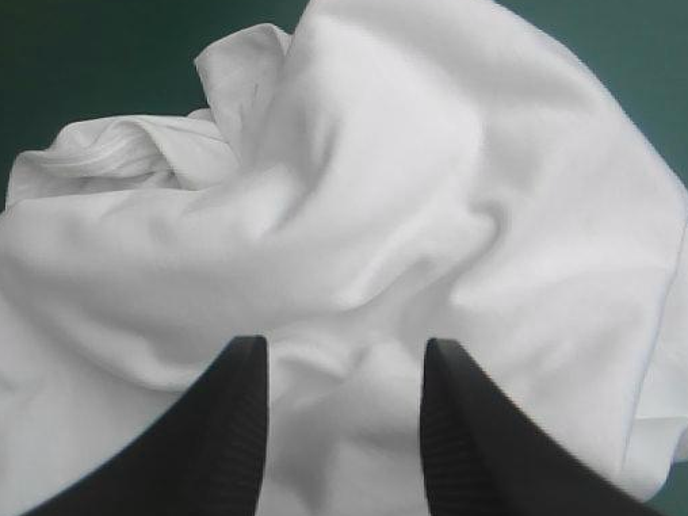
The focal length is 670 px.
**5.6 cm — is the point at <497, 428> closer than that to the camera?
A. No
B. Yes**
A

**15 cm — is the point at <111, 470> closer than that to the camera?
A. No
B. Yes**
B

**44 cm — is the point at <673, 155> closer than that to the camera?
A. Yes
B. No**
A

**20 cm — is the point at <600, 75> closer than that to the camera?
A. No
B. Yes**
A

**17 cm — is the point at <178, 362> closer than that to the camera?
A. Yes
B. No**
B

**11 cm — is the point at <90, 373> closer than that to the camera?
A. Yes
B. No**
B

